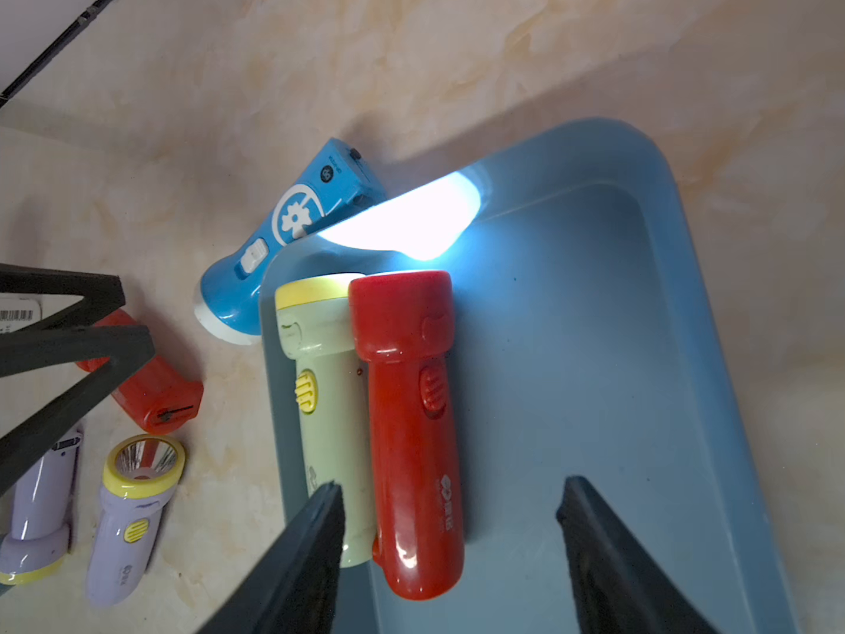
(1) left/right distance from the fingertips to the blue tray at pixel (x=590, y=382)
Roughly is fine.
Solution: right by 56 mm
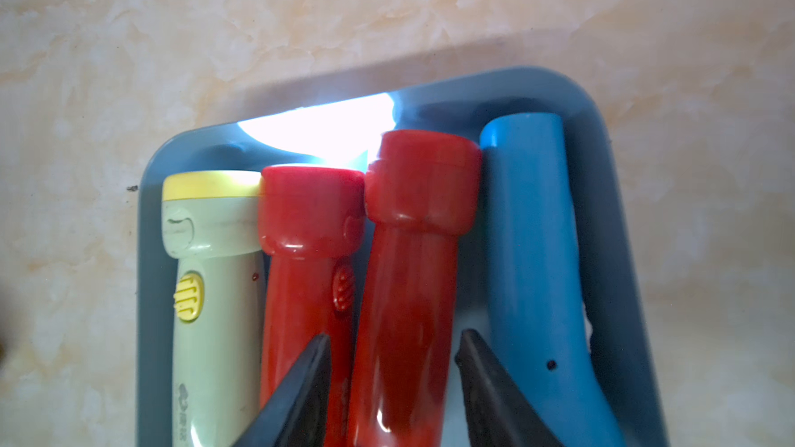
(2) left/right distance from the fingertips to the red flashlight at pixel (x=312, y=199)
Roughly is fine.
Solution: left by 33 mm
